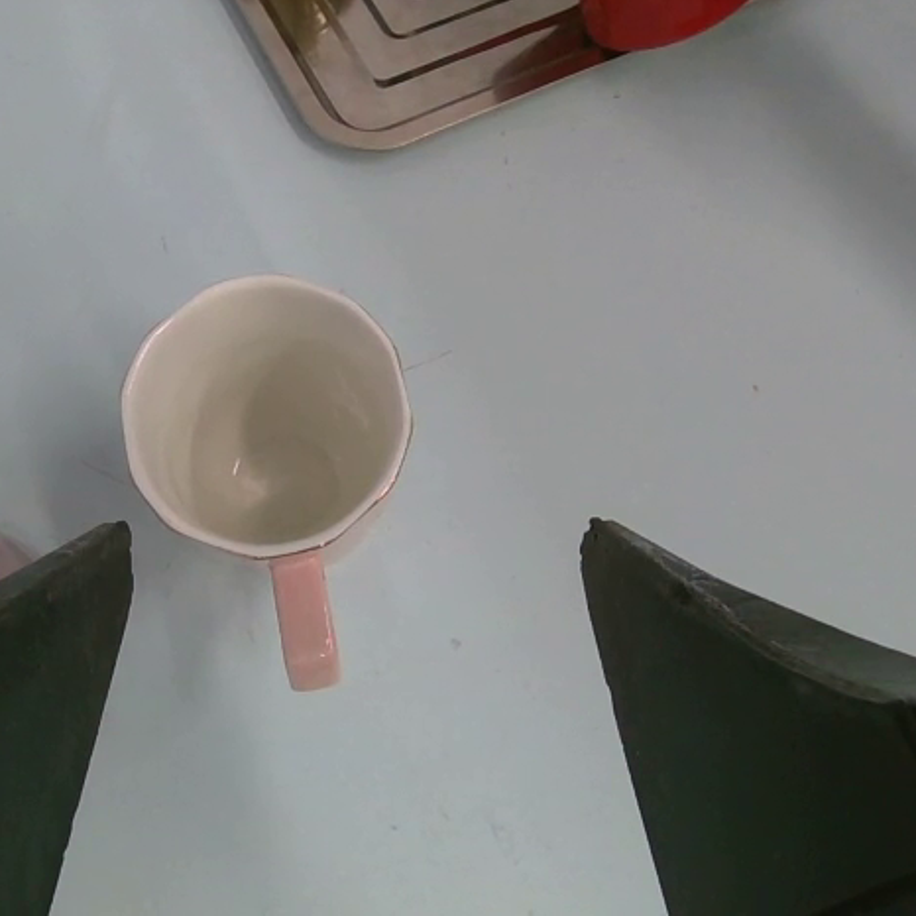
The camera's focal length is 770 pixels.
Query: Suppose you drive the end effector forward by 20 centimetres. Would you still come up short of the red mug seen at 631,10?
Result: yes
Query: is the red mug seen at 631,10 more right than the gripper fingers
Result: yes
Query: On which side, left or right, of the fingers is the cream mug seen at 266,396?
Result: left
